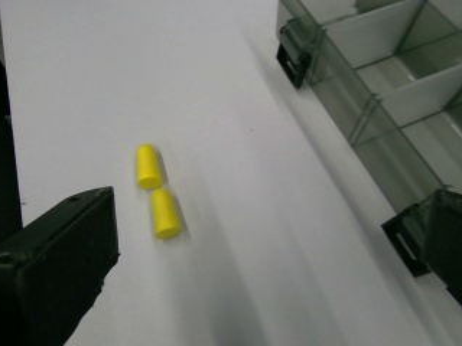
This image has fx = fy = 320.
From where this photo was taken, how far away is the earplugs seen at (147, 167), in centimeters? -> Somewhere near 16.1 centimeters.
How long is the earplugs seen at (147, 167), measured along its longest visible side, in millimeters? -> It's 25 millimeters long.
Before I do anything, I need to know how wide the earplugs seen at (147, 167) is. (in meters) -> Roughly 0.012 meters.
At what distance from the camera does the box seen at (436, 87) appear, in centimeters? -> It's roughly 15.2 centimeters from the lens.
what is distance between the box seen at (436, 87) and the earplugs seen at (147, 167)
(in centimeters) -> Just about 14.9 centimeters.
